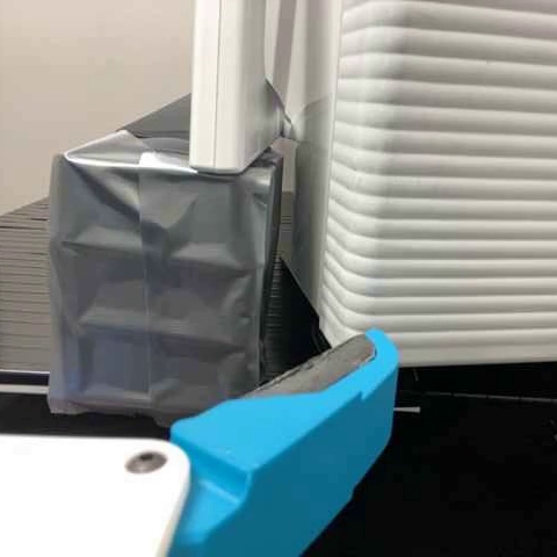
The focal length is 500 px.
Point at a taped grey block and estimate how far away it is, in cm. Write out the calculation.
Position in the image: (160, 291)
Edges: (50, 259), (268, 281)
Size in the image = sqrt((268 - 50)**2 + (281 - 259)**2) = 219 px
Physical size ~ 8.9 cm
Depth = focal length * physical size / size in the image = 500 * 8.9 / 219 = 20.3 cm
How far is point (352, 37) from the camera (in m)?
0.18
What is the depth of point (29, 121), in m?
0.74
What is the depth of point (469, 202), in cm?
18.3
